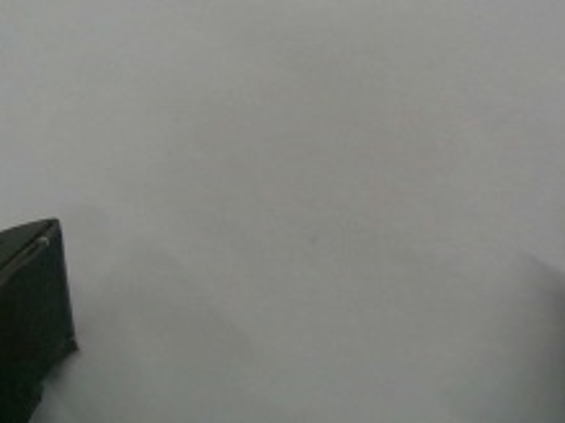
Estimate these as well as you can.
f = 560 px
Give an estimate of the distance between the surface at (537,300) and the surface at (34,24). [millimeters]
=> 134
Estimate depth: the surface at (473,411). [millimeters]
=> 105
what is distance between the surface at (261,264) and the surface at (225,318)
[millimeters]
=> 13
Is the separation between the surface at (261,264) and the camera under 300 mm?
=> yes
